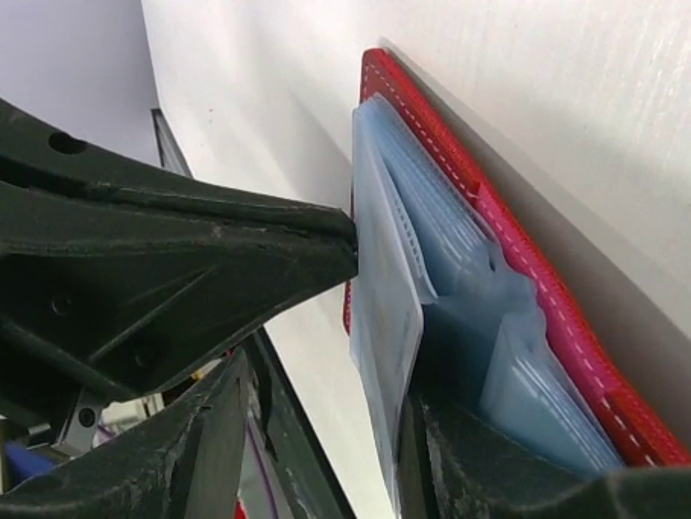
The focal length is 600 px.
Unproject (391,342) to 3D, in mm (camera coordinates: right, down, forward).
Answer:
(11, 19, 139)

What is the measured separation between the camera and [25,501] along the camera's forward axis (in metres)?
0.06

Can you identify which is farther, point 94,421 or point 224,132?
point 224,132

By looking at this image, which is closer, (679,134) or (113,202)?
(679,134)

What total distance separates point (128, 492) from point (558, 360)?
67 millimetres

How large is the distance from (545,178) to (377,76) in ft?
0.19

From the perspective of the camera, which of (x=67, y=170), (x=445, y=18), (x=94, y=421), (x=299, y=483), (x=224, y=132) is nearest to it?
(x=445, y=18)

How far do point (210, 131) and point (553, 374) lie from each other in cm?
32.2

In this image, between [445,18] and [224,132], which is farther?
[224,132]

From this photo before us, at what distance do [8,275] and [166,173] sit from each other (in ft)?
0.15

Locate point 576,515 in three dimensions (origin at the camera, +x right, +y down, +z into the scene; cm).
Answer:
(1.6, 1.8, 4.0)

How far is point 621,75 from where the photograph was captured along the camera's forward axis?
0.272 feet

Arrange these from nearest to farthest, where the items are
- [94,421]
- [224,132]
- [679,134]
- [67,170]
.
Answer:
[679,134] → [67,170] → [94,421] → [224,132]

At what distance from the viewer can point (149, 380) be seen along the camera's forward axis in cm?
17.8

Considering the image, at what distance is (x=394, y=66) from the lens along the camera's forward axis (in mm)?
139

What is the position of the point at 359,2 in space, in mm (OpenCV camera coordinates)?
(3, -64, 151)

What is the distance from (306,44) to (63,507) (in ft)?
0.54

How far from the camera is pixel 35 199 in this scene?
140 millimetres

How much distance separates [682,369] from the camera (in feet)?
0.28

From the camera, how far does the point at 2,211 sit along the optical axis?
135mm

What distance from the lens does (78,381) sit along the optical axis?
171mm

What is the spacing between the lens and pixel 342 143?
0.18m

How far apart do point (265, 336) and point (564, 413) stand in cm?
31.2
